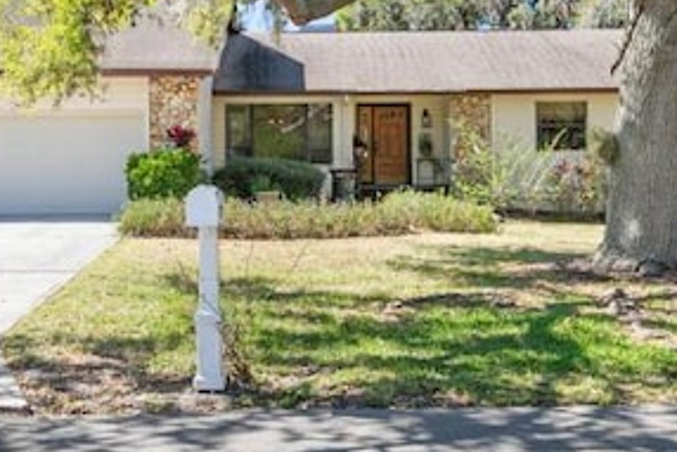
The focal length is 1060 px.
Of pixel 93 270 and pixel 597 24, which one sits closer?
pixel 93 270

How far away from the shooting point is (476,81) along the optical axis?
75.9ft

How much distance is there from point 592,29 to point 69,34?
17.7m

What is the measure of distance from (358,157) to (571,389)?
17146 mm

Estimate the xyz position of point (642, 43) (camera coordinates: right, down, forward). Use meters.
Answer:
(3.21, -1.93, 11.25)

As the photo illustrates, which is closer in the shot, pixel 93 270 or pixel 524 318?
pixel 524 318

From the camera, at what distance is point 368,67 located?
23994 mm

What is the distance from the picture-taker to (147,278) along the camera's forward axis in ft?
38.1

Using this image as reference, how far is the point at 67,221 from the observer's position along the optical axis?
747 inches

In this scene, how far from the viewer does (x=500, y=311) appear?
960 cm

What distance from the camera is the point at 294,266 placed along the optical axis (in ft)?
42.9

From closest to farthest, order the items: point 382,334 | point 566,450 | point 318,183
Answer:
point 566,450
point 382,334
point 318,183

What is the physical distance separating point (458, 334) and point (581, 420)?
8.03 ft

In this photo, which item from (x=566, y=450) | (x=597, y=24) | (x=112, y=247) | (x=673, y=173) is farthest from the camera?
(x=597, y=24)

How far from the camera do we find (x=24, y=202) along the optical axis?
20575 mm

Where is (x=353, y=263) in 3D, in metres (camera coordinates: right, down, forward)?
(0.18, 0.46, 13.29)

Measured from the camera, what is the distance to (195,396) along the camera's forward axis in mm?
6583

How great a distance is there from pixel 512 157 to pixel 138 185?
7.87 m

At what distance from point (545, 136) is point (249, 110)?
21.6 feet

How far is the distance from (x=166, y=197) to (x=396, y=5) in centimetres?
1957

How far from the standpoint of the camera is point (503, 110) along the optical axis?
23.3m

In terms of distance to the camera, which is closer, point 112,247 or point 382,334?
point 382,334

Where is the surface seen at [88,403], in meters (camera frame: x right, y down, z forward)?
(-1.52, 1.07, 6.49)
